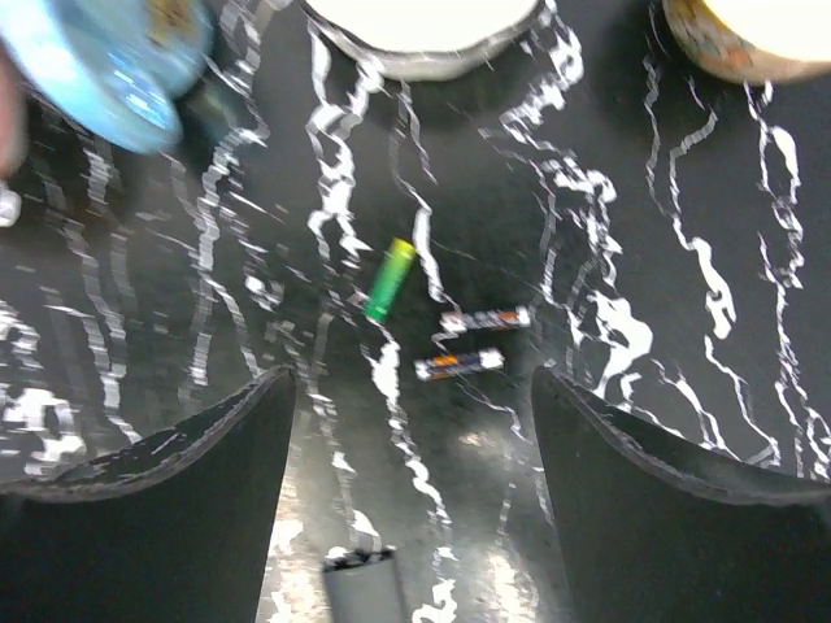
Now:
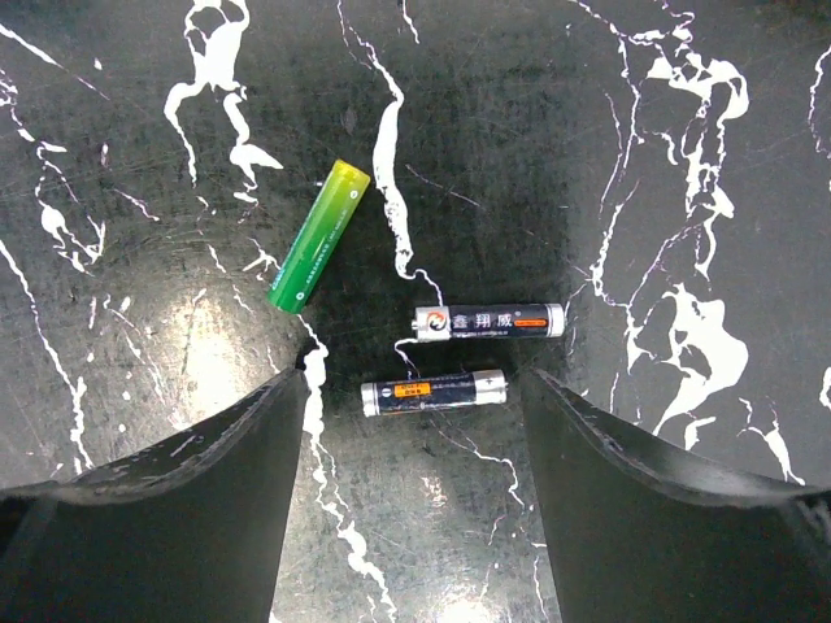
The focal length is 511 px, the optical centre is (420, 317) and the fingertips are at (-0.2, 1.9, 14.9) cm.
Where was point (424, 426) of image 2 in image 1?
[456, 388]
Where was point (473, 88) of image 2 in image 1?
[465, 200]
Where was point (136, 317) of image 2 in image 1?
[295, 331]
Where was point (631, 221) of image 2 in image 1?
[561, 259]
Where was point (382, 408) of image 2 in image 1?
[428, 373]
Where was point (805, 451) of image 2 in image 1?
[708, 394]
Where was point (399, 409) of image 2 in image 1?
[439, 374]
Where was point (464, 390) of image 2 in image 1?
[475, 359]
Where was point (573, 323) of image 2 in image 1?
[535, 318]
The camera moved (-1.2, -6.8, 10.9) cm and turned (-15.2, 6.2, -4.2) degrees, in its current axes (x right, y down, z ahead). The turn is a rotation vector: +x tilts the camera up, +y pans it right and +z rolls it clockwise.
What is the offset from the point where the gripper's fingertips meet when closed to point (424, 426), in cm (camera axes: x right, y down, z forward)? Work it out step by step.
Same point in image 1: (456, 388)
Lens distortion: small
Corrected for the turn = (456, 388) rotated by (15.2, -6.2, 4.2) degrees = (400, 252)
Shift in y = 252 - 426 = -174 px
Pixels from centre = 252 - 317 = -65 px
Depth = (focal length * move down - pixels from centre * move ahead) / shift = (511 * (-6.8) - (-65) * 10.9) / (-174) = (-3474.8 - (-708.5)) / (-174) = -2766.3 / (-174) = 15.9 cm
Right of the camera = (x - centre x) * depth / focal length = (424 - 420) * 15.9 / 511 = 0.1 cm
Down from the camera = (y - centre y) * depth / focal length = (426 - 317) * 15.9 / 511 = 3.4 cm
Offset = (right, down, depth) - fingertips = (0.1, 3.4, 15.9) - (-0.2, 1.9, 14.9) = (0.3, 1.5, 1.0) cm
Is that point where the fingertips would close? maybe
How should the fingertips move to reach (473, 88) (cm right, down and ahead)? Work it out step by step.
Same point in image 1: (465, 200)
Lens distortion: small
Corrected for the turn = (465, 200) rotated by (15.2, -6.2, 4.2) degrees = (426, 47)
Shift in x = 426 - 473 = -47 px
Pixels from centre = 426 - 420 = 6 px
Depth = (focal length * move right - pixels from centre * move ahead) / shift = (511 * (-1.2) - 6 * 10.9) / (-47) = (-613.2 - 65.4) / (-47) = -678.6 / (-47) = 14.4 cm
Right of the camera = (x - centre x) * depth / focal length = (473 - 420) * 14.4 / 511 = 1.5 cm
Down from the camera = (y - centre y) * depth / focal length = (88 - 317) * 14.4 / 511 = -6.5 cm
Offset = (right, down, depth) - fingertips = (1.5, -6.5, 14.4) - (-0.2, 1.9, 14.9) = (1.7, -8.4, -0.5) cm
Is that point where the fingertips would close? no
